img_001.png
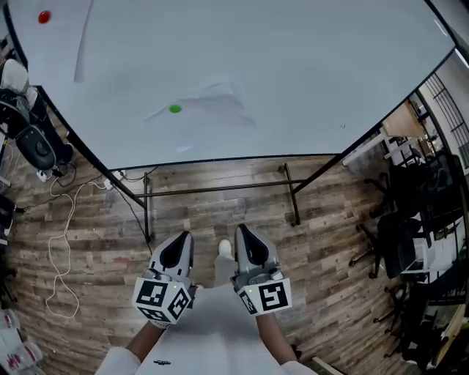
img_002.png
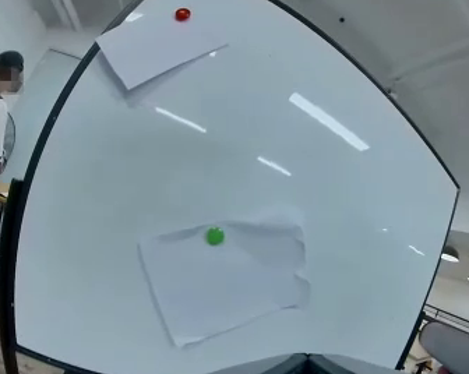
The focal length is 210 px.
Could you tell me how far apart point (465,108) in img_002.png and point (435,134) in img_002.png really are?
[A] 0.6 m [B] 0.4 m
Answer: [A]
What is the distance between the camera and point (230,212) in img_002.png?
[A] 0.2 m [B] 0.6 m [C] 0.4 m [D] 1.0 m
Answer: [C]
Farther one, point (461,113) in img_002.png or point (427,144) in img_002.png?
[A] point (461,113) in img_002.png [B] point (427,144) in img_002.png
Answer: [A]
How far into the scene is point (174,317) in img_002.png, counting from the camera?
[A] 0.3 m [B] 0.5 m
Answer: [A]
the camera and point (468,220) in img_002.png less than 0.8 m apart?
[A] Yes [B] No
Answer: [B]
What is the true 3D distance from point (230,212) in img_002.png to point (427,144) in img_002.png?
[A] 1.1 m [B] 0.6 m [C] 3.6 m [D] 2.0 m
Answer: [B]
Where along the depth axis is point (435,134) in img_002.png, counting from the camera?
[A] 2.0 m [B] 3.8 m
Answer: [A]
